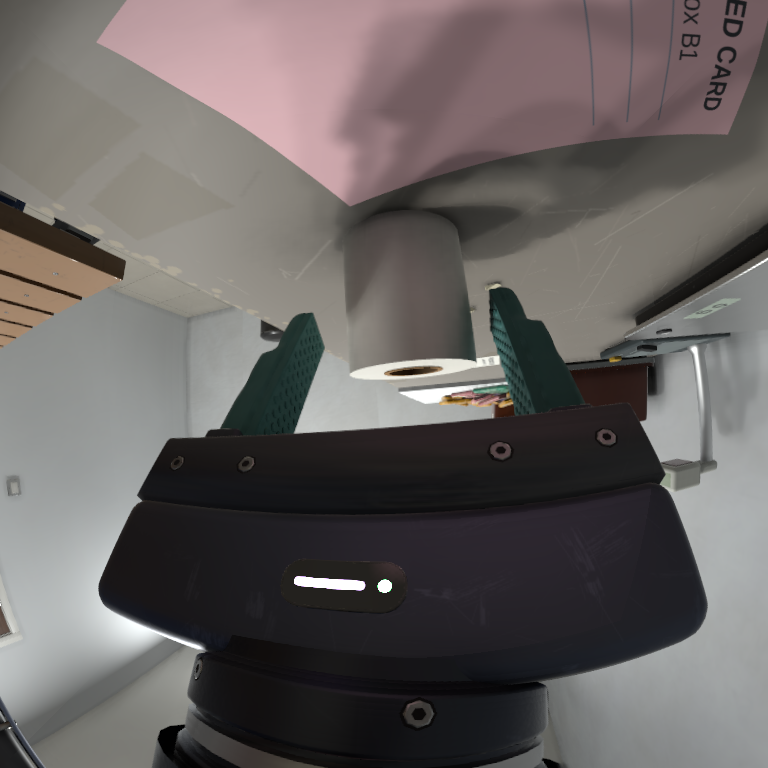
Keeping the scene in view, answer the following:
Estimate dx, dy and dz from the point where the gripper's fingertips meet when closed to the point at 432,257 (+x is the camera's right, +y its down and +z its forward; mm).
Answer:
(11, -20, -24)

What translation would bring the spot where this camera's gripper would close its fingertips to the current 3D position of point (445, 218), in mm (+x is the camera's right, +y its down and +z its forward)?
(18, -41, -16)

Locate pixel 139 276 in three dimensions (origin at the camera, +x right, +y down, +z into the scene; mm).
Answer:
(-1538, -676, 1756)

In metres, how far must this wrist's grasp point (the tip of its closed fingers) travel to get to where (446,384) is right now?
0.774

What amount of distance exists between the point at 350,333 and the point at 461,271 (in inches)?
2.06

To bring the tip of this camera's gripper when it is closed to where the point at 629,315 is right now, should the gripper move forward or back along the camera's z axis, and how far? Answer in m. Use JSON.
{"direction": "forward", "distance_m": 0.148}

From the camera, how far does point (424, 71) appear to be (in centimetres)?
6.1

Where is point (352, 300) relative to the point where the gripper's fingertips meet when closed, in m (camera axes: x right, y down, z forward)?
(-0.020, -0.005, -0.014)

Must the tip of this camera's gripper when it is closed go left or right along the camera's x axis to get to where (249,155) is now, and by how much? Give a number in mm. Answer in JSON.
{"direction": "left", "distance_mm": 49}

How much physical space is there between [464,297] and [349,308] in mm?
46

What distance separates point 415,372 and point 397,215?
0.069 m

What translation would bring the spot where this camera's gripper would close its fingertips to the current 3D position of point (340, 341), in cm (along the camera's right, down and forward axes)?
(-5.1, -1.4, 19.8)

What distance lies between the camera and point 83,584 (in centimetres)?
127.5

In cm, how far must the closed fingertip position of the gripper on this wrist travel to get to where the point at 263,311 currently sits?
12.7

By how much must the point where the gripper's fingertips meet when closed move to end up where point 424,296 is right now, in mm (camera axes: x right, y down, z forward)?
(7, -3, -26)

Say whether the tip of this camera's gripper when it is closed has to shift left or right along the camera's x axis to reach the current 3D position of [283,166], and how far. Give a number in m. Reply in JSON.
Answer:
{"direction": "left", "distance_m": 0.040}

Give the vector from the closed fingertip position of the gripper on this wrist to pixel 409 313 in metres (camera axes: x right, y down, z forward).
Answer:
(0.001, 0.003, -0.027)

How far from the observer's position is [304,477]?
63 mm

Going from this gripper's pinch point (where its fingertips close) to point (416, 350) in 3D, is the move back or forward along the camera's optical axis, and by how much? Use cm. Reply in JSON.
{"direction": "back", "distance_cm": 2.9}

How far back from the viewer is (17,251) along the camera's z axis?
138 millimetres
